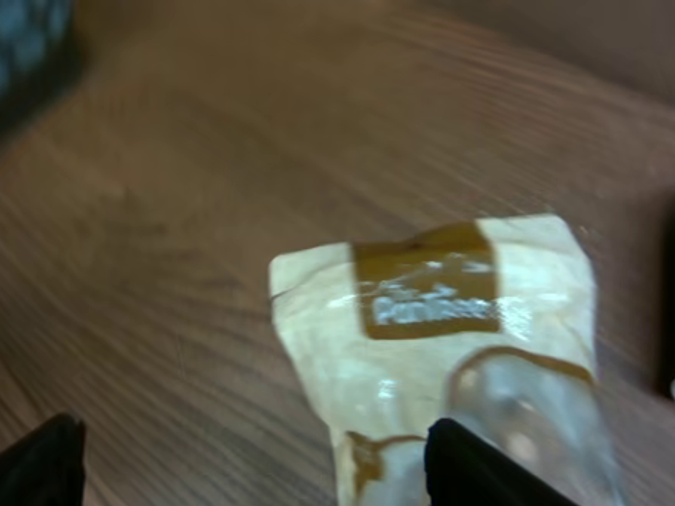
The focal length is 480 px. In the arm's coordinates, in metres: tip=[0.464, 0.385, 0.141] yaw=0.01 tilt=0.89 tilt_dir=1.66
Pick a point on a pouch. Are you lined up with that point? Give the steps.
Pouch: pixel (450, 327)
Spot straight below the gripper: (298, 476)
Offset right in the picture ≈ 0.077 m
Offset up in the picture ≈ 0.067 m
Picture right, in the arm's axes = (cos(yaw), sin(yaw)) = (cos(0.01), sin(0.01)) = (1.000, 0.010)
Picture up, in the arm's axes = (-sin(yaw), cos(yaw)) = (-0.010, 1.000)
Move = offset right * picture right + offset up * picture up = 0.077 * (1.000, 0.010) + 0.067 * (-0.010, 1.000) = (0.076, 0.068) m
Goal = tip + move = (0.464, 0.385) + (0.076, 0.068) = (0.540, 0.453) m
Length of the move = sqrt(0.076^2 + 0.068^2) = 0.102 m
Lined up (within 0.02 m)? 0.102 >= 0.02, so no
